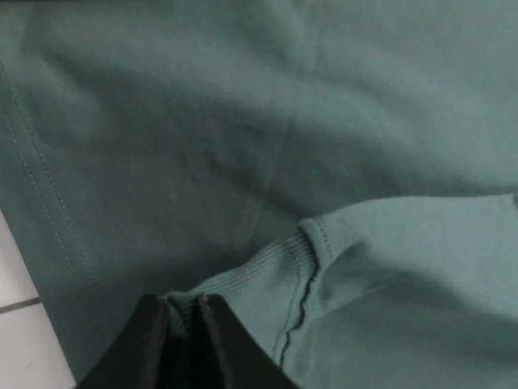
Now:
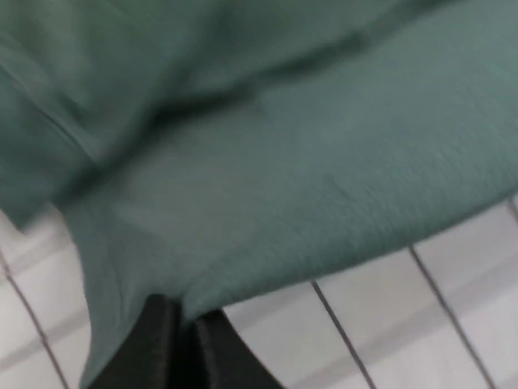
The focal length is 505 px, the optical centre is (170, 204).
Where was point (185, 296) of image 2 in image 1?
on the gripper
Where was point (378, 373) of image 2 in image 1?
out of view
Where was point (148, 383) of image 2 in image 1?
on the gripper
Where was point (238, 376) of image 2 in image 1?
on the gripper
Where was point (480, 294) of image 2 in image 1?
out of view
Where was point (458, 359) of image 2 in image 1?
out of view
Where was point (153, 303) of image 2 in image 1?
on the gripper
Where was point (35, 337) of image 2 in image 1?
out of view
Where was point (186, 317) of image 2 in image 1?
on the gripper
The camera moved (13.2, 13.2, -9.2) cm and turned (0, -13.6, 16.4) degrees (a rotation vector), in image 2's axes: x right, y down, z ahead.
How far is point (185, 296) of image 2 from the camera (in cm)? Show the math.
In image 1: it moves with the camera, so can't triangulate
Depth by eye: about 11.4 cm
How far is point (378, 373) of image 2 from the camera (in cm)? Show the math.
In image 1: out of view, so can't triangulate
Depth by eye: about 24.1 cm
